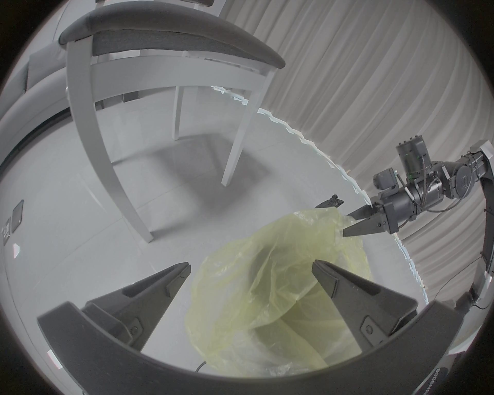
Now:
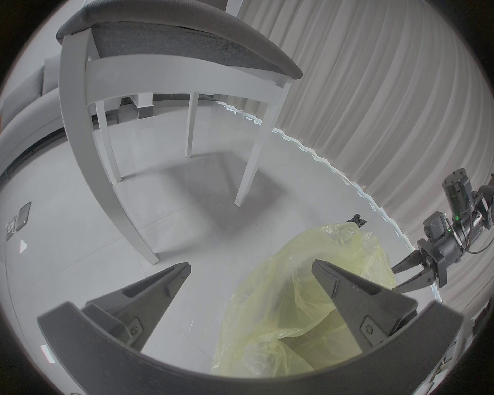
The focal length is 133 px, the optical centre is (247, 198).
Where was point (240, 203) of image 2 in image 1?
[227, 183]
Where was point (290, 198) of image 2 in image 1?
[274, 179]
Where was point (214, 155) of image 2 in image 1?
[201, 137]
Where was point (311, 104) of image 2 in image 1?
[300, 87]
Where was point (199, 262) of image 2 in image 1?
[191, 240]
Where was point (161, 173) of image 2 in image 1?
[149, 157]
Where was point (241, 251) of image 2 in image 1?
[228, 227]
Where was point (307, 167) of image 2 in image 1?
[293, 149]
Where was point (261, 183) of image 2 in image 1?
[246, 164]
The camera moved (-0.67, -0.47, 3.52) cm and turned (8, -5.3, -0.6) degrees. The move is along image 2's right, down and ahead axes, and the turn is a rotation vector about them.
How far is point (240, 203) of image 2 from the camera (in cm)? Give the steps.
Same point in image 1: (227, 183)
Lens distortion: small
With the camera's turn undone = (227, 183) rotated by (-8, 5.3, 0.6) degrees = (240, 202)
Parallax in y = 202 - 203 = -1 px, too small to triangulate
Depth by eye: about 47.7 cm
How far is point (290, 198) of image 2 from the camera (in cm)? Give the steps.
Same point in image 1: (274, 179)
Lens distortion: small
With the camera's turn undone = (274, 179) rotated by (-8, 5.3, 0.6) degrees = (287, 198)
Parallax in x = 287 - 290 = -3 px, too small to triangulate
Depth by eye: about 62.1 cm
